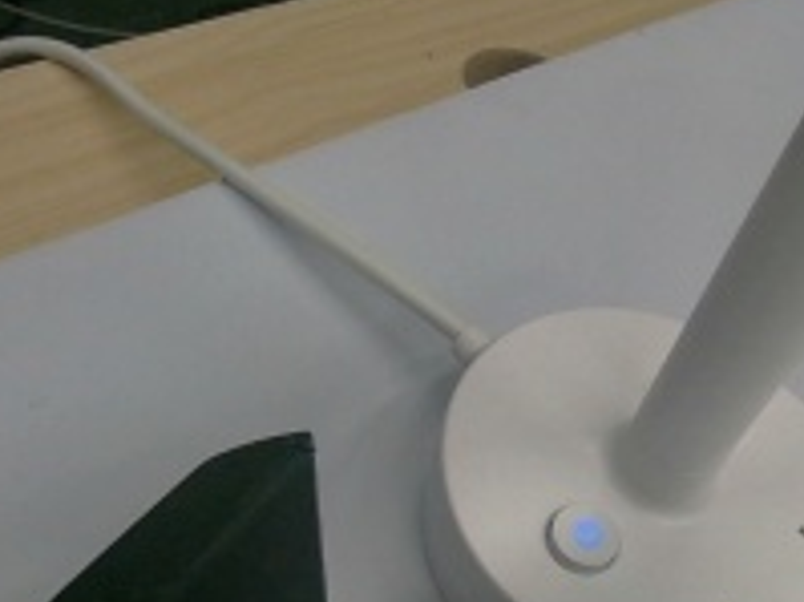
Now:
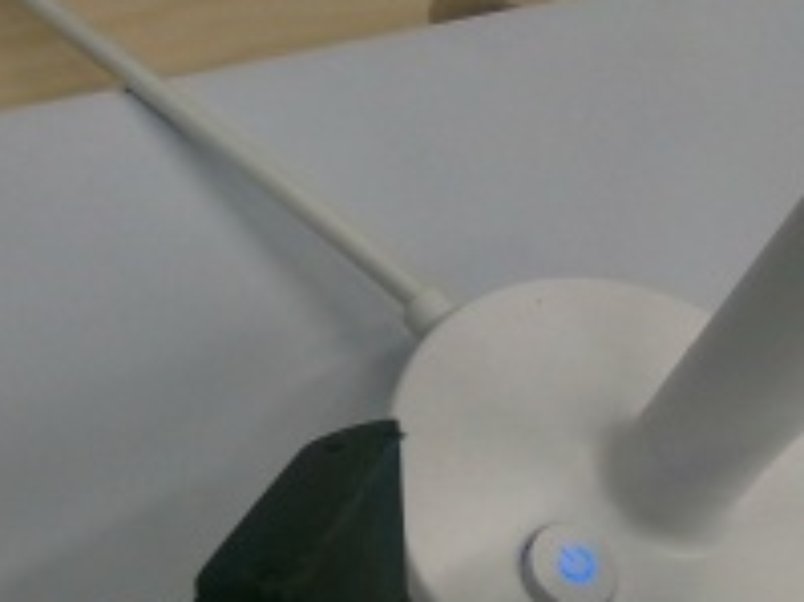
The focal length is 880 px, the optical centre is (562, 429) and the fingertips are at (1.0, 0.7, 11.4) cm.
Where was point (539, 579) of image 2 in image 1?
[560, 547]
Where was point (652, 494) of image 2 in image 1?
[645, 476]
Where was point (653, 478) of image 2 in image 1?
[644, 462]
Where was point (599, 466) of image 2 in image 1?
[606, 458]
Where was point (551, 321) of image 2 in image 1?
[567, 347]
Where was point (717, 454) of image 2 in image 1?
[688, 443]
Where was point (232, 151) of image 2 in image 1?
[309, 227]
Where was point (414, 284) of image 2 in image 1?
[458, 323]
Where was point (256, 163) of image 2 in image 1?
[328, 235]
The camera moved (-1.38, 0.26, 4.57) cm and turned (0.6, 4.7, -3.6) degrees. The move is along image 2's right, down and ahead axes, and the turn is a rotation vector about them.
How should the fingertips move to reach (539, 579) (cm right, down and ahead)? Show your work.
In image 1: (560, 547)
Lens distortion: small
Without the rotation = (560, 547) rotated by (-0.6, -4.7, 3.6) degrees = (480, 554)
Shift in x = 480 - 539 = -59 px
Pixels from centre = 480 - 562 = -82 px
Depth = (focal length * move right - pixels from centre * move ahead) / shift = (880 * (-1.38) - (-82) * 4.57) / (-59) = (-1214.4 - (-374.74)) / (-59) = -839.66 / (-59) = 14.2 cm
Right of the camera = (x - centre x) * depth / focal length = (539 - 562) * 14.2 / 880 = -0.4 cm
Down from the camera = (y - centre y) * depth / focal length = (579 - 429) * 14.2 / 880 = 2.4 cm
From the fingertips = (right, down, depth) - fingertips = (-0.4, 2.4, 14.2) - (1.0, 0.7, 11.4) = (-1.4, 1.7, 2.8) cm
Between the fingers? no
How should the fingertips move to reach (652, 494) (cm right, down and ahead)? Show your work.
In image 1: (645, 476)
Lens distortion: small
Without the rotation = (645, 476) rotated by (-0.6, -4.7, 3.6) degrees = (569, 488)
Shift in x = 569 - 652 = -83 px
Pixels from centre = 569 - 562 = 7 px
Depth = (focal length * move right - pixels from centre * move ahead) / shift = (880 * (-1.38) - 7 * 4.57) / (-83) = (-1214.4 - 31.99) / (-83) = -1246.39 / (-83) = 15.0 cm
Right of the camera = (x - centre x) * depth / focal length = (652 - 562) * 15.0 / 880 = 1.5 cm
Down from the camera = (y - centre y) * depth / focal length = (494 - 429) * 15.0 / 880 = 1.1 cm
From the fingertips = (right, down, depth) - fingertips = (1.5, 1.1, 15.0) - (1.0, 0.7, 11.4) = (0.5, 0.4, 3.6) cm
Between the fingers? no
